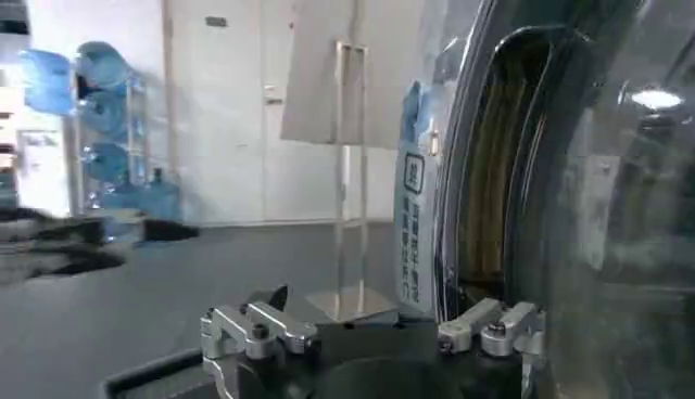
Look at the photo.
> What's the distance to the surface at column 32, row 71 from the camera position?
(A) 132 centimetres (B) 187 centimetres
(A)
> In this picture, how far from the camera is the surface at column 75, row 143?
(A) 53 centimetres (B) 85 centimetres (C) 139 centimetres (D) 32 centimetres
(C)
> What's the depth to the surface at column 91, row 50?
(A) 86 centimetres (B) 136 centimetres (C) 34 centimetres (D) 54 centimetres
(B)
